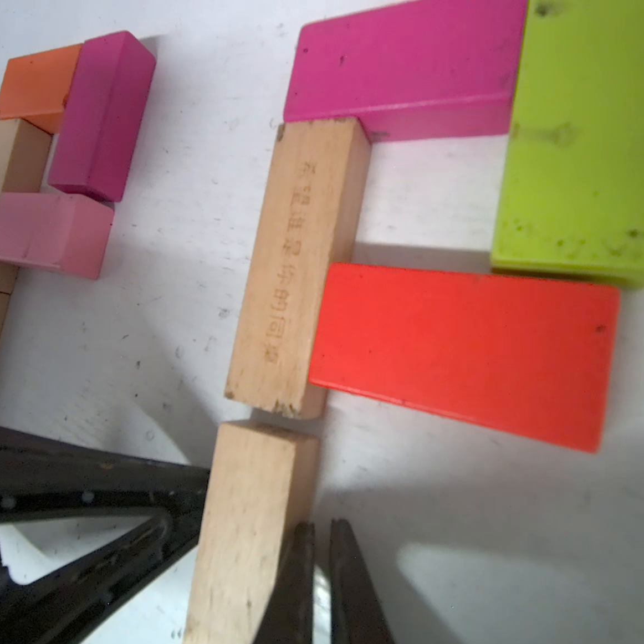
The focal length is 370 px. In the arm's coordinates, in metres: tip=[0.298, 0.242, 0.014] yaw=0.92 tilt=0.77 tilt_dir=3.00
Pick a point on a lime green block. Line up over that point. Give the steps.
Lime green block: at (593, 144)
Going straight down, the gripper lands at: (332, 535)
Gap right in the image: about 0.064 m
Gap up in the image: about 0.081 m
Image right, in the arm's axes = (cos(yaw), sin(yaw)) = (cos(0.92), sin(0.92)) = (0.606, 0.796)
Image up, in the arm's axes = (-sin(yaw), cos(yaw)) = (-0.796, 0.606)
Move = gap right * image right + gap up * image up = 0.064 * (0.606, 0.796) + 0.081 * (-0.796, 0.606) = (-0.026, 0.100) m
New position = tip + move = (0.298, 0.242) + (-0.026, 0.100) = (0.272, 0.342) m
Length of the move = sqrt((-0.026)^2 + 0.100^2) = 0.103 m
Lined up before the move (within 0.02 m)? 0.103 >= 0.02, so no
